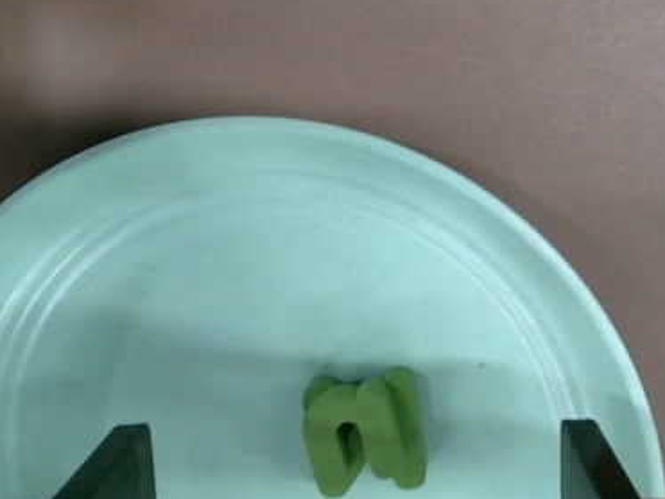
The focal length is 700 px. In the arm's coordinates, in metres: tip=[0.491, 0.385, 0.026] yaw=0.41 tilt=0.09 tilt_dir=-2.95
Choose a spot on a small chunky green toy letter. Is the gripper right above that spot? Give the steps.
Small chunky green toy letter: pixel (357, 422)
Spot straight below the gripper: (363, 413)
Offset right in the picture: about -0.002 m
Offset up in the picture: about -0.002 m
Picture right, in the arm's axes = (cos(yaw), sin(yaw)) = (cos(0.41), sin(0.41)) = (0.917, 0.399)
Picture up, in the arm's axes = (-sin(yaw), cos(yaw)) = (-0.399, 0.917)
Move = offset right * picture right + offset up * picture up = -0.002 * (0.917, 0.399) + (-0.002) * (-0.399, 0.917) = (-0.001, -0.003) m
Target = tip + move = (0.491, 0.385) + (-0.001, -0.003) = (0.490, 0.382) m
Length of the move = sqrt((-0.001)^2 + (-0.003)^2) = 0.003 m
Lined up (within 0.02 m)? 0.003 < 0.02, so yes
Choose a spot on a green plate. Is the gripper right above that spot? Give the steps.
Green plate: pixel (203, 266)
Spot straight below the gripper: (363, 413)
Offset right in the picture: about -0.044 m
Offset up in the picture: about 0.036 m
Picture right, in the arm's axes = (cos(yaw), sin(yaw)) = (cos(0.41), sin(0.41)) = (0.917, 0.399)
Picture up, in the arm's axes = (-sin(yaw), cos(yaw)) = (-0.399, 0.917)
Move = offset right * picture right + offset up * picture up = -0.044 * (0.917, 0.399) + 0.036 * (-0.399, 0.917) = (-0.055, 0.015) m
Target = tip + move = (0.491, 0.385) + (-0.055, 0.015) = (0.436, 0.400) m
Length of the move = sqrt((-0.055)^2 + 0.015^2) = 0.057 m
Lined up (within 0.02 m)? 0.057 >= 0.02, so no
